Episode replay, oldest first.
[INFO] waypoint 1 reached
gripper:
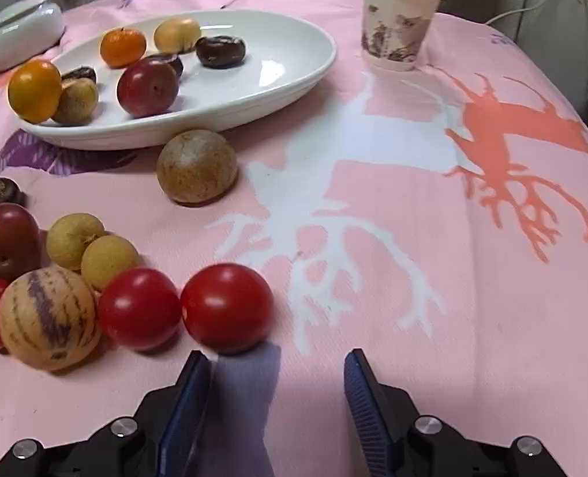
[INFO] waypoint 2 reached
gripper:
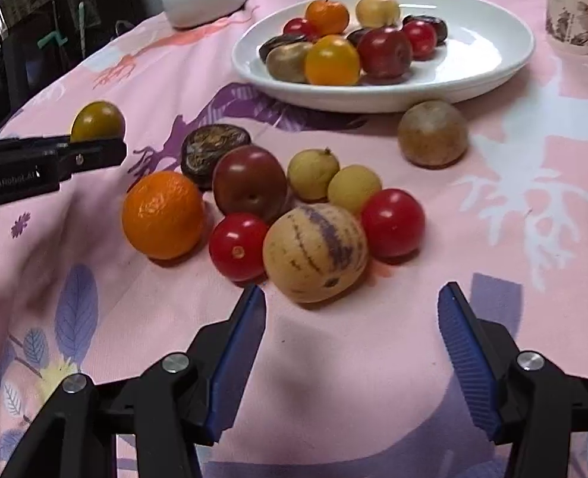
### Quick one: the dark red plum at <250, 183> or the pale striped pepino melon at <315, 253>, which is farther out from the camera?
the dark red plum

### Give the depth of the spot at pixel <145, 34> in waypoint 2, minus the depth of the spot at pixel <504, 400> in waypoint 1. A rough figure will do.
385 millimeters

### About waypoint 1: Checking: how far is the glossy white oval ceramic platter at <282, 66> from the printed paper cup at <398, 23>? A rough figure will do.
~106 millimeters

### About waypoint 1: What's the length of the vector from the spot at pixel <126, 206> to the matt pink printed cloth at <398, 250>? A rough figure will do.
~137 millimeters

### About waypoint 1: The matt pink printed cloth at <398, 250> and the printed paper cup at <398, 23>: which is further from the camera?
the printed paper cup

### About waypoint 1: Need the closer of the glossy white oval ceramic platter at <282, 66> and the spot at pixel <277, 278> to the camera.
the spot at pixel <277, 278>

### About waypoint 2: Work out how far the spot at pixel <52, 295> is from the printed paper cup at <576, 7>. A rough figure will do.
~458 millimeters

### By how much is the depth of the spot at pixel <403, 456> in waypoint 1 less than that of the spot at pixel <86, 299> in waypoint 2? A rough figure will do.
121 millimeters

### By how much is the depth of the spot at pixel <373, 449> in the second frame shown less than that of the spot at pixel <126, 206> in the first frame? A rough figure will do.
58 millimeters

